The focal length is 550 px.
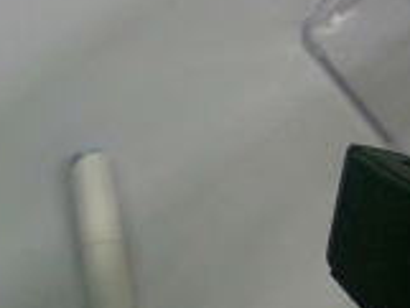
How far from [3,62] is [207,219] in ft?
0.277

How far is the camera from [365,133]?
7.55 inches

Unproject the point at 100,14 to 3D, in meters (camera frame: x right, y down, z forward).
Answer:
(-0.036, -0.048, 0.190)

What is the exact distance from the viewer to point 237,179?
0.179 metres

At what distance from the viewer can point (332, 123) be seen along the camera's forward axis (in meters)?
0.191

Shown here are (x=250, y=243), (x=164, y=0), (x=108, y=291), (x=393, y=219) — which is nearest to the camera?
(x=393, y=219)

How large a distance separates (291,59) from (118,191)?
73 mm

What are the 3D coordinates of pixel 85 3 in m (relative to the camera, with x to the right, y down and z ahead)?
(-0.041, -0.051, 0.190)

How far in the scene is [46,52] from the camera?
7.15 inches

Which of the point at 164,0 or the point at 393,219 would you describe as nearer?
the point at 393,219

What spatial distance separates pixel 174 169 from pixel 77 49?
52 millimetres

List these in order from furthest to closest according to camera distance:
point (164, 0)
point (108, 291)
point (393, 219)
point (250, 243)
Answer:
1. point (164, 0)
2. point (250, 243)
3. point (108, 291)
4. point (393, 219)

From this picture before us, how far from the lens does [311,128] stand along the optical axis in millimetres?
189

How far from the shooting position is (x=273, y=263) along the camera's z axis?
0.566 feet

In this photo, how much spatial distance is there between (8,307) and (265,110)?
10.2cm

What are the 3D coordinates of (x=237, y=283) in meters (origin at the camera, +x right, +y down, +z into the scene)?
(0.009, 0.039, 0.168)

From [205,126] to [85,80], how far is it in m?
0.042

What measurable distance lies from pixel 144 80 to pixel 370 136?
0.075m

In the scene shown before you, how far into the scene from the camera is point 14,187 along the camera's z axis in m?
0.165

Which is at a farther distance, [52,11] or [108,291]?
[52,11]

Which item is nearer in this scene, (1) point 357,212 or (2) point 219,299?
(1) point 357,212

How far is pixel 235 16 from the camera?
198mm

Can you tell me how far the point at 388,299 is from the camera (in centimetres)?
9.8
